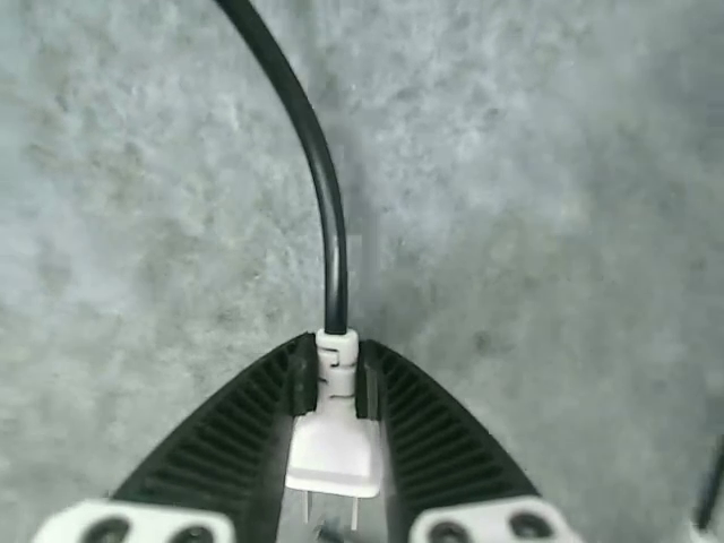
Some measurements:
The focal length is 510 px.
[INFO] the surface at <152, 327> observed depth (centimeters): 13.8
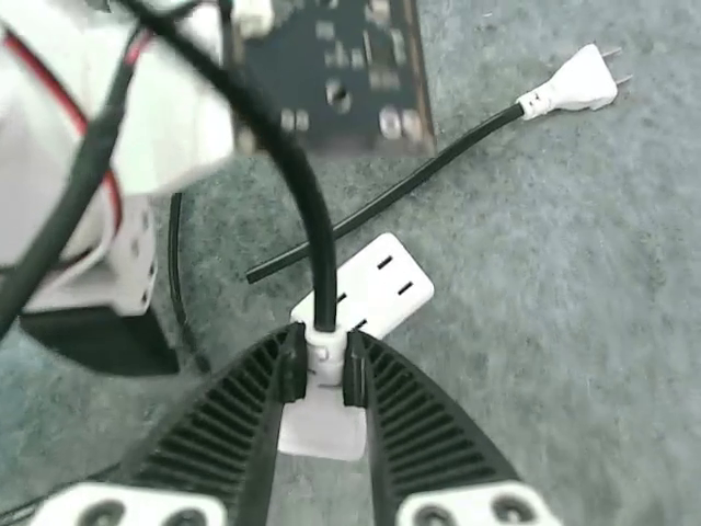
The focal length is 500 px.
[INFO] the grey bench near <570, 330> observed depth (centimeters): 20.7
